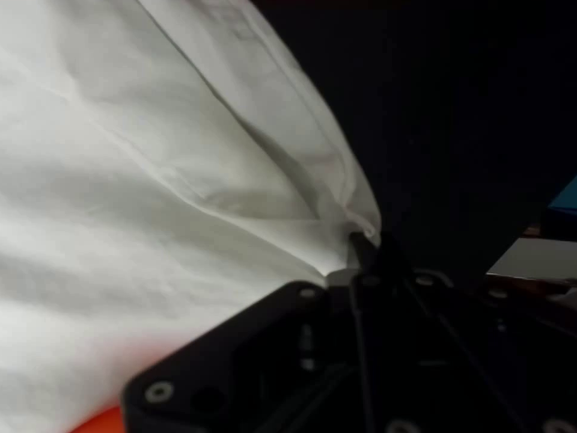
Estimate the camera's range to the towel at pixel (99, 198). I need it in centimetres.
19.0 centimetres
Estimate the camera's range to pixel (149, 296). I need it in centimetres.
20.2 centimetres
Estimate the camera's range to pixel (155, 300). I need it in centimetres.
20.4 centimetres
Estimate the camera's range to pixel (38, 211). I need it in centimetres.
18.5 centimetres
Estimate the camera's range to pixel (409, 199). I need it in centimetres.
29.3 centimetres
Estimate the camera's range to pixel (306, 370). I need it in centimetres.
12.2 centimetres
